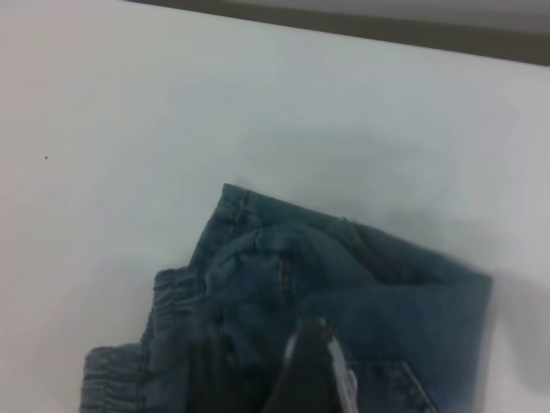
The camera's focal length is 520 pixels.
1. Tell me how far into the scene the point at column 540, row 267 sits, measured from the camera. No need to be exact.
About 312mm
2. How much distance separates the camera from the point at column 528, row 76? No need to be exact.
About 324mm
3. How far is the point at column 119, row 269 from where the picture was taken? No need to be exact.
About 461mm
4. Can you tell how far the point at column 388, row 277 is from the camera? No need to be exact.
About 337mm
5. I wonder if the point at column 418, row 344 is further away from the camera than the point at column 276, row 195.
No
